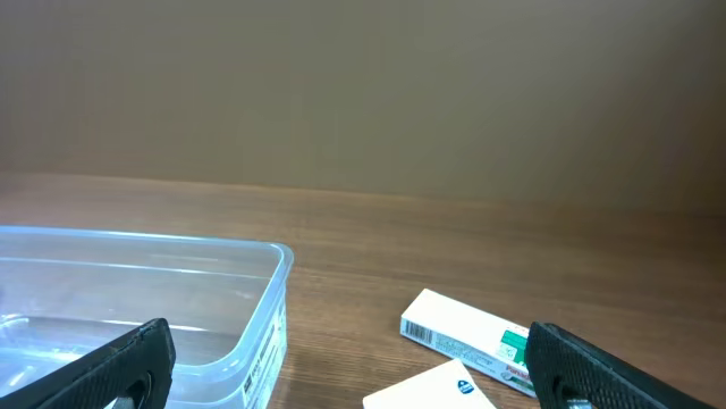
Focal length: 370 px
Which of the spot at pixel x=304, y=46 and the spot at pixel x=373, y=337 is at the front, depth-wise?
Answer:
spot at pixel x=373, y=337
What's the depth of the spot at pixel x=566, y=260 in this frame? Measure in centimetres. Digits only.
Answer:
45.9
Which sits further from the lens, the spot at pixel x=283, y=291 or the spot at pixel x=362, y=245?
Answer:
spot at pixel x=362, y=245
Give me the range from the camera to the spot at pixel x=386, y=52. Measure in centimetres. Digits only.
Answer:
54.2
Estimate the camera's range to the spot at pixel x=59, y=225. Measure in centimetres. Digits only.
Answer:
53.4
